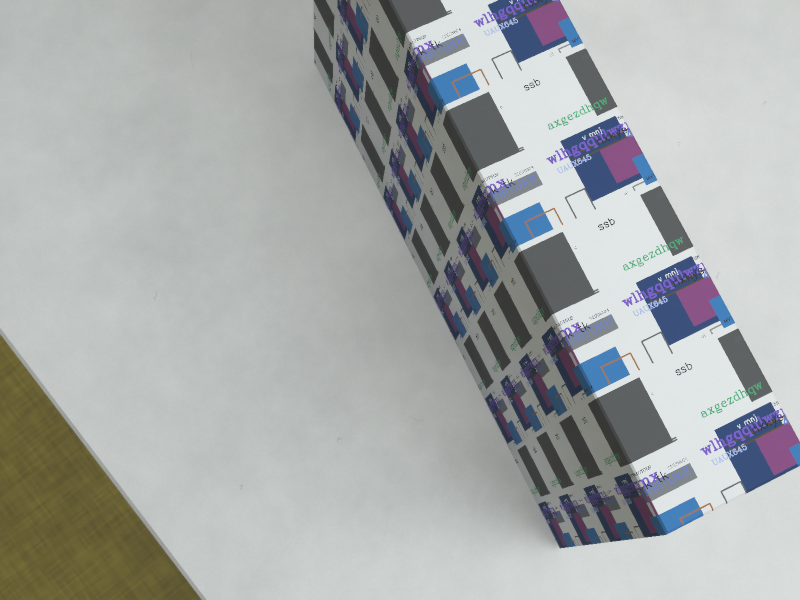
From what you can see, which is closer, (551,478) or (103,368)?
(551,478)

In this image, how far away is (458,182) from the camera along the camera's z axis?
51.4 centimetres

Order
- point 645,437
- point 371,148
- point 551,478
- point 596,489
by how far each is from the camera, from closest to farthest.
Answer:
point 645,437 < point 596,489 < point 551,478 < point 371,148

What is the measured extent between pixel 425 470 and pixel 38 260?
22.4 cm

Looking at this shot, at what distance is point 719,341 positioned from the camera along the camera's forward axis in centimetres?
47.0

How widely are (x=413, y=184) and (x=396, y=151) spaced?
1.7 cm

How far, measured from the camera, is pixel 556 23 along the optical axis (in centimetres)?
49.1

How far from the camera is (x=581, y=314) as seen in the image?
1.539 ft

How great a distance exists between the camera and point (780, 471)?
462 mm

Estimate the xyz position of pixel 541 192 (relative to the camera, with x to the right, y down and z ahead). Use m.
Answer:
(0.051, -0.039, 0.478)

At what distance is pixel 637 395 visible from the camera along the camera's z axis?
464 millimetres

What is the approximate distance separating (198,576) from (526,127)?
0.296 meters

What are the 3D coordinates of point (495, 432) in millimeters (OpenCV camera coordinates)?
(48, 67, 670)

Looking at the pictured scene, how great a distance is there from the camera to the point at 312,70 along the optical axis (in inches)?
27.74

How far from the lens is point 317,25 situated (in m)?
0.648

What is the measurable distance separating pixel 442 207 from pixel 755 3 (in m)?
0.272

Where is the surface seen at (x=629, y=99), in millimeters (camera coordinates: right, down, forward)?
(123, -108, 712)

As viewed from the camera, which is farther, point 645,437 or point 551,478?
point 551,478

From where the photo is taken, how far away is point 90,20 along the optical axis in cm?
70.3

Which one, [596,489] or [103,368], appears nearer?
[596,489]

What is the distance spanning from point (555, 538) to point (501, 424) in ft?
0.205

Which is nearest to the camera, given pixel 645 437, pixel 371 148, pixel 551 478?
pixel 645 437

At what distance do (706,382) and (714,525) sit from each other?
223 mm
